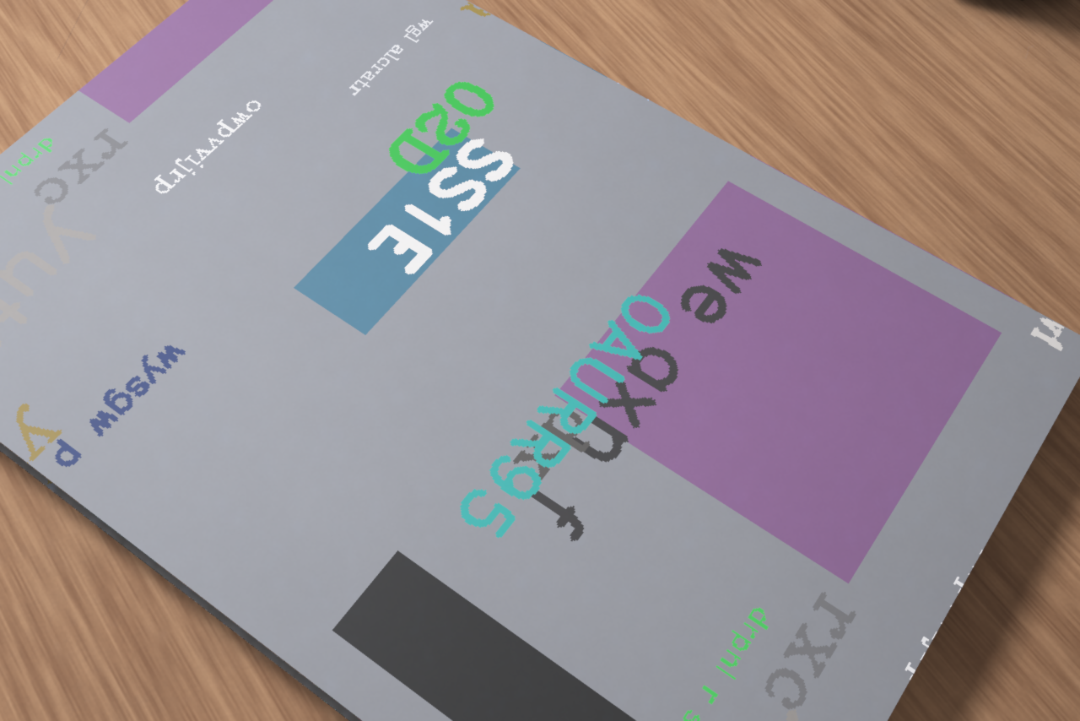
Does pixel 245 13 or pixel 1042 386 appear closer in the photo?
pixel 1042 386

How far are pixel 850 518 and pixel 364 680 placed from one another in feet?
0.319

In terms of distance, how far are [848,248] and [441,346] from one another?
9.2 centimetres

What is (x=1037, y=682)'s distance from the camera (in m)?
0.232

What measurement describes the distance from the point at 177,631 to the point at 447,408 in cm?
6.7

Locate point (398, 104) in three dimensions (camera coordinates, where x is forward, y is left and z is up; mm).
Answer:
(284, 33, 60)

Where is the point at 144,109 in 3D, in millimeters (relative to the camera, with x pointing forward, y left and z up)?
(281, 92, 58)

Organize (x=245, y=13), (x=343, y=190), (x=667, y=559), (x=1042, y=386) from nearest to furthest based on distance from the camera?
(x=667, y=559) → (x=1042, y=386) → (x=343, y=190) → (x=245, y=13)

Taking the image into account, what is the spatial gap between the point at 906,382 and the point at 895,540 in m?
0.036

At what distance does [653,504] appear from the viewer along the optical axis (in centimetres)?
23.5

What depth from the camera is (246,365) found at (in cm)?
24.8

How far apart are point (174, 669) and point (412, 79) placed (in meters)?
0.144

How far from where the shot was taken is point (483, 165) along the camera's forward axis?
27.5 centimetres

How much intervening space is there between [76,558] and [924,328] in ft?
0.591

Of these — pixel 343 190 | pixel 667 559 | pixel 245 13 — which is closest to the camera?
pixel 667 559

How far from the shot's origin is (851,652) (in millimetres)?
221

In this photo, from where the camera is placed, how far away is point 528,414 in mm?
244

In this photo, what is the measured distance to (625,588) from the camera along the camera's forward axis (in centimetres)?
22.6

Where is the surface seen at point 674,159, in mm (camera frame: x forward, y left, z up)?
(278, -31, 46)

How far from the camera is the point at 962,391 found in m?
0.249

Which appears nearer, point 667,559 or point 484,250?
point 667,559

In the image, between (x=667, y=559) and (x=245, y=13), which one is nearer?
(x=667, y=559)

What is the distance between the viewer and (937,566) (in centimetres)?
23.0
